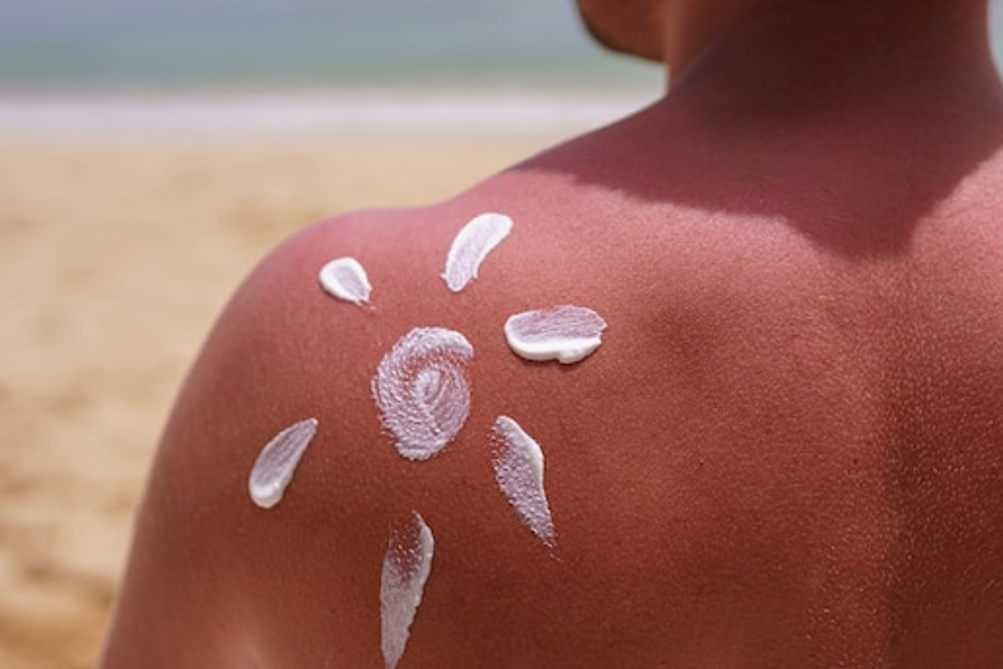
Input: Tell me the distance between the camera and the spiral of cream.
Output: Roughly 63.6 centimeters.
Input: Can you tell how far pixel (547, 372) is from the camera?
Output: Roughly 63.4 centimeters.
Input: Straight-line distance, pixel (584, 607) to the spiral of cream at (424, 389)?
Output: Roughly 8.8 centimeters.
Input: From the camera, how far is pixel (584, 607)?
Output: Roughly 62.5 centimeters.
